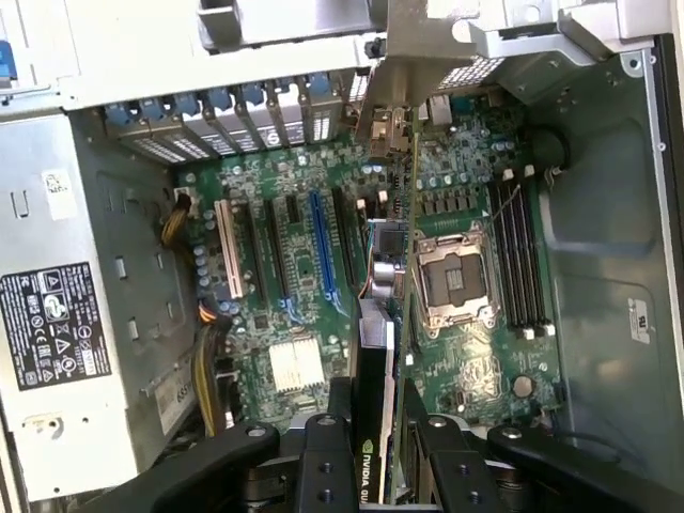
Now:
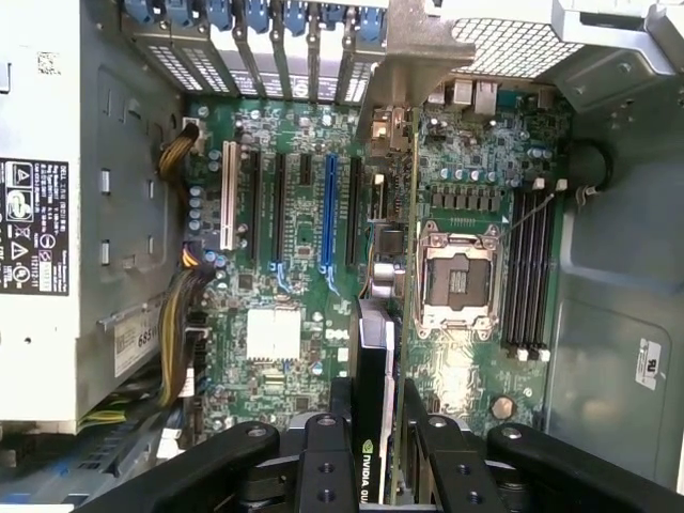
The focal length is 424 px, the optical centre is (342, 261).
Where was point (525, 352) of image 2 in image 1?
[531, 330]
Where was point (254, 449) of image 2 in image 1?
on the gripper
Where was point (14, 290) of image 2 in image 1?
[65, 379]
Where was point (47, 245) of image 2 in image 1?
[85, 335]
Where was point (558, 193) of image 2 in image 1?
[528, 179]
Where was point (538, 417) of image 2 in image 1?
[558, 388]
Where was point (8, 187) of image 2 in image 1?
[43, 294]
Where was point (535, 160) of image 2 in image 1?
[501, 153]
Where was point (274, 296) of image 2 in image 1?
[289, 329]
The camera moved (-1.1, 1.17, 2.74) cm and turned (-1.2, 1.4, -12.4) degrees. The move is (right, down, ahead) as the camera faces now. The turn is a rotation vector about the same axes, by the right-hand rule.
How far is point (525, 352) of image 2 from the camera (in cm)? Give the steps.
Same point in image 1: (531, 330)
Lens distortion: small
With the camera's turn undone = (531, 330) rotated by (1.2, -1.4, 12.4) degrees = (500, 358)
Shift in x = 500 − 525 = -25 px
Pixels from centre = 500 − 342 = 158 px
Depth = (focal length × move right − pixels from centre × move ahead) ÷ shift = (424 × (-1.1) − 158 × 2.74) ÷ (-25) = (-466.4 − 432.92) ÷ (-25) = -899.32 ÷ (-25) = 36.0 cm
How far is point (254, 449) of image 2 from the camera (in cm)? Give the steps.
Same point in image 1: it moves with the camera, so can't triangulate
Depth ≈ 9.9 cm
